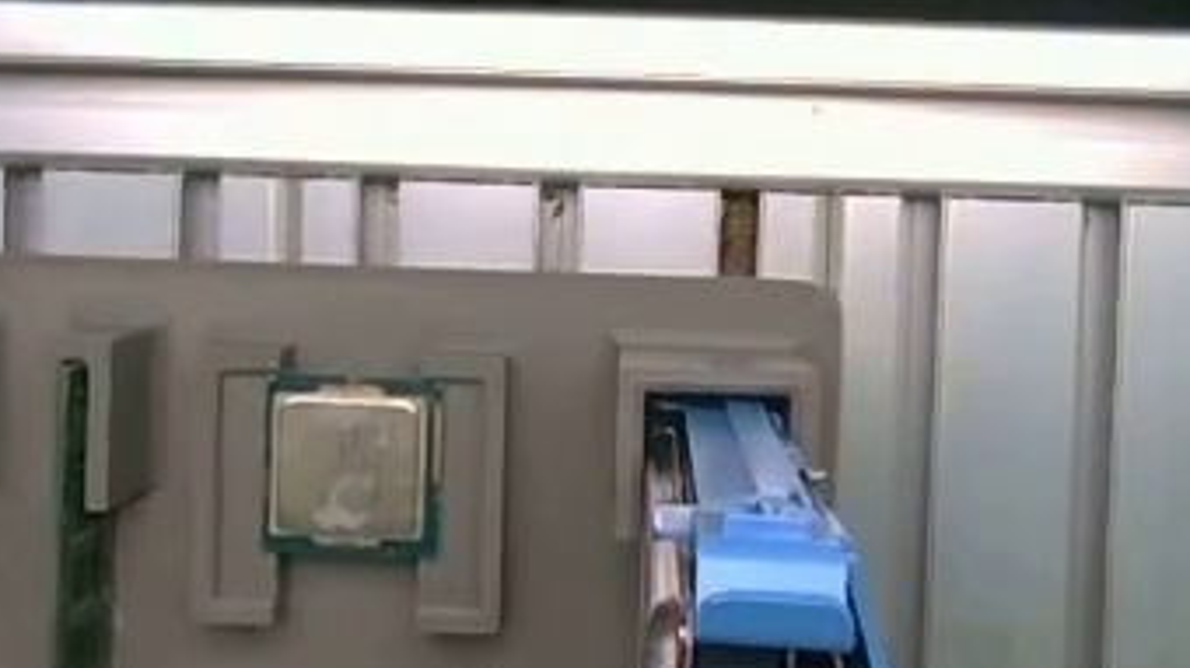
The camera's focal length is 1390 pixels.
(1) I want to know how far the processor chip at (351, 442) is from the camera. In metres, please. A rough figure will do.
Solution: 0.28 metres
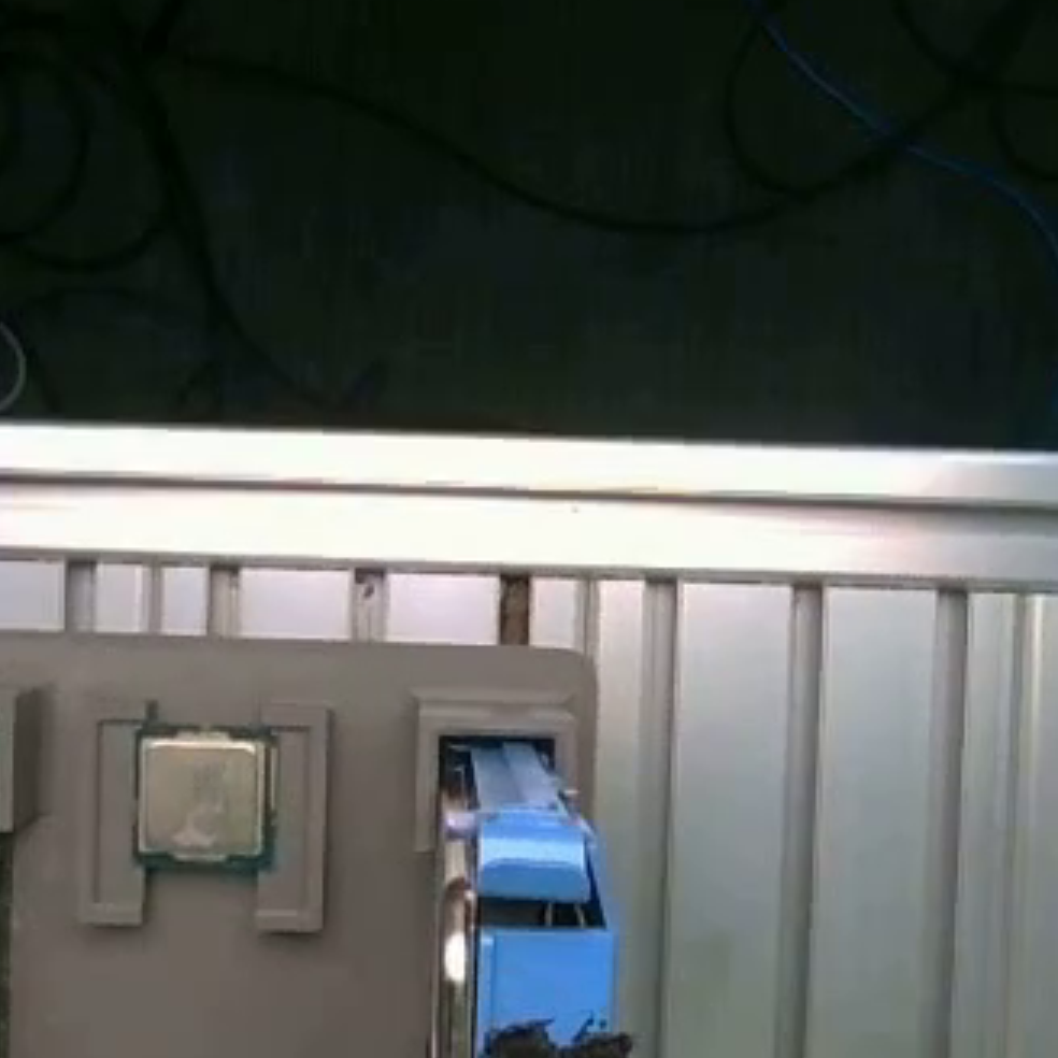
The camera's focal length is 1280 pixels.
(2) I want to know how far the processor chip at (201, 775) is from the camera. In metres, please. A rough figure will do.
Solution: 0.33 metres
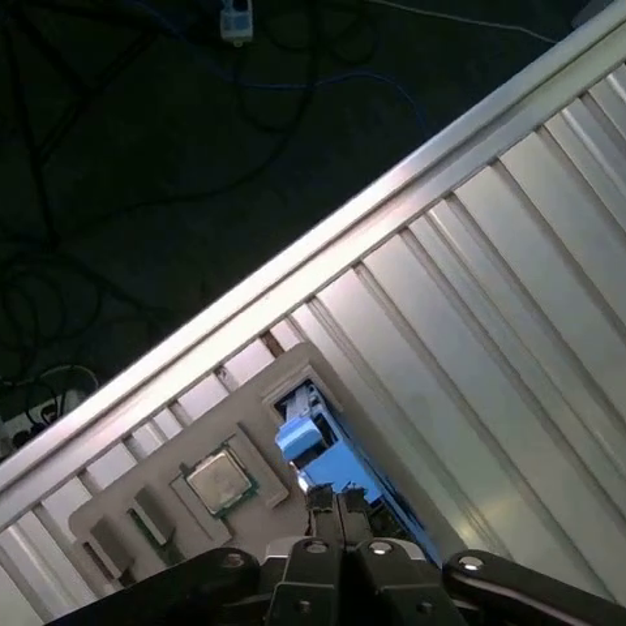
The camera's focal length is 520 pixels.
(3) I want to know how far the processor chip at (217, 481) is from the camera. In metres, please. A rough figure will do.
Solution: 0.33 metres
